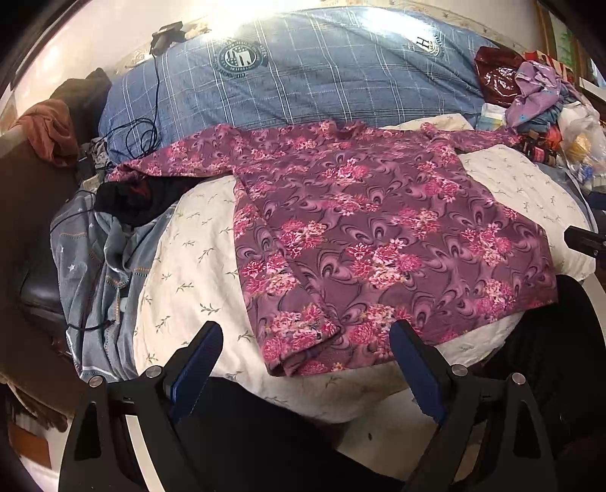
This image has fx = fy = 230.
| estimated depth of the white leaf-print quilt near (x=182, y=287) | 307 millimetres |
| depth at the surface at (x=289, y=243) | 328 millimetres |
